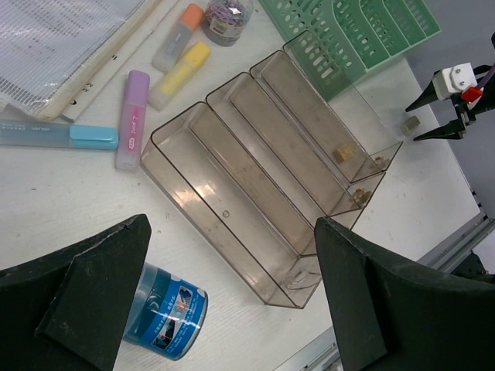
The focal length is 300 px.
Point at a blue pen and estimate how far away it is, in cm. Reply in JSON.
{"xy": [16, 133], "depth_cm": 27.7}
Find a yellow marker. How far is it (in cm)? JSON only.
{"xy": [162, 93], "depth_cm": 35.9}
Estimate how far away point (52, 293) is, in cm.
7.6
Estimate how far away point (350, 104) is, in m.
0.48
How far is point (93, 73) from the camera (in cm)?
32.1
